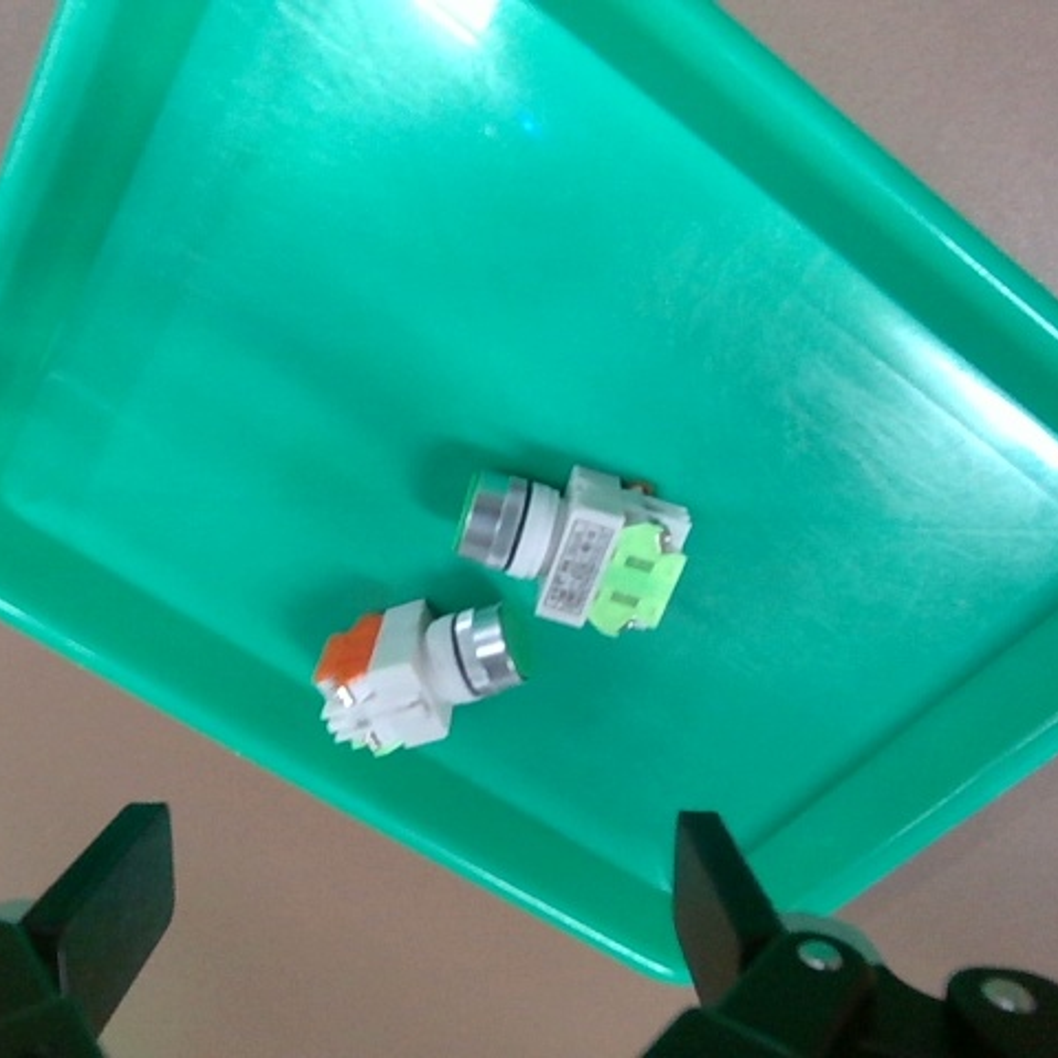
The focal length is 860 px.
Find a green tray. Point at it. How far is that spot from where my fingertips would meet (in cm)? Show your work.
Where the fingertips would meet: at (425, 861), depth ≈ 16.4 cm
Green tray: at (95, 265), depth ≈ 23.9 cm
Forward = object depth - fingertip depth = 23.9 - 16.4 = 7.5 cm
Right of the fingertips ≈ -9.8 cm
Down from the fingertips ≈ -13.9 cm
Total distance = √(forward² + right² + down²) = √(7.5² + (-9.8)² + (-13.9)²) = 18.6 cm
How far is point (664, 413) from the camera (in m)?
0.247
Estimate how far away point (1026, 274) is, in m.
0.199
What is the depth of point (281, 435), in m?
0.260
